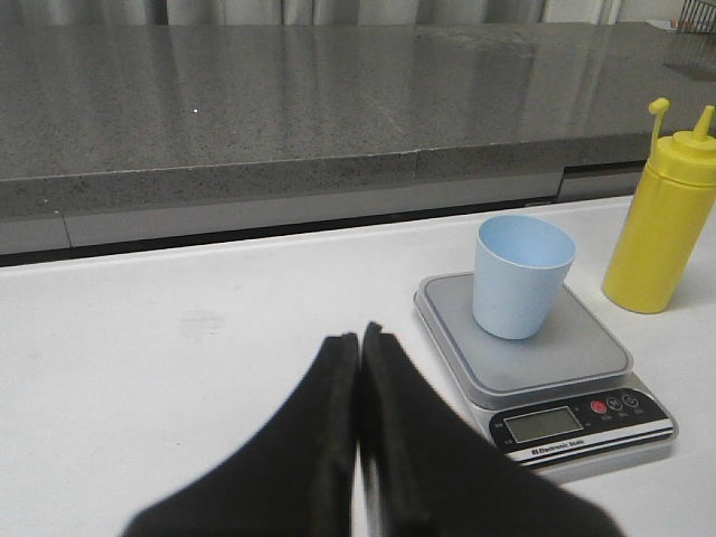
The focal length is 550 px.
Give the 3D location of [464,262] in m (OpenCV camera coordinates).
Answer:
(0.117, 0.020, 0.604)

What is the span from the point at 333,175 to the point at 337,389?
0.512 metres

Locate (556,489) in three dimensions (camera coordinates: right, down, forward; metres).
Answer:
(0.023, 0.029, 0.065)

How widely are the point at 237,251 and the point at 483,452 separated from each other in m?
0.548

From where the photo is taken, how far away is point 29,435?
0.394m

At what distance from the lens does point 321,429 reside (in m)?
0.080

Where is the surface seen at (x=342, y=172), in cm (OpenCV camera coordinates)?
(-1.8, -7.8, 59.9)

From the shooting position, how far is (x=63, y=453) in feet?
1.261

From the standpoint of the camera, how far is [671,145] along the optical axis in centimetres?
46.7

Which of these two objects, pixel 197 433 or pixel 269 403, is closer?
pixel 197 433

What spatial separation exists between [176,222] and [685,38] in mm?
1155

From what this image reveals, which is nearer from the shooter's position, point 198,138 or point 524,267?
point 524,267

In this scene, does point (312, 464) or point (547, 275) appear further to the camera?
point (547, 275)

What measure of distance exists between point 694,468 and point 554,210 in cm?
37.0

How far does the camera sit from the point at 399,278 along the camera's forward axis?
0.573 metres

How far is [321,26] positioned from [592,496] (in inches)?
38.26

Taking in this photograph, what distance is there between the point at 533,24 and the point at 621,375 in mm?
1008

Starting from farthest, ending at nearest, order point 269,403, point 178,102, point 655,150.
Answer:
point 178,102
point 655,150
point 269,403

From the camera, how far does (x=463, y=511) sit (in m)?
0.060

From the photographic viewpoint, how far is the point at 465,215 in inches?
27.33

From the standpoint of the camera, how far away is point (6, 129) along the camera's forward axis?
1.962ft

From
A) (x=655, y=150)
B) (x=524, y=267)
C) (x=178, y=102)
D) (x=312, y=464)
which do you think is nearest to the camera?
(x=312, y=464)

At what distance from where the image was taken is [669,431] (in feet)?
1.336
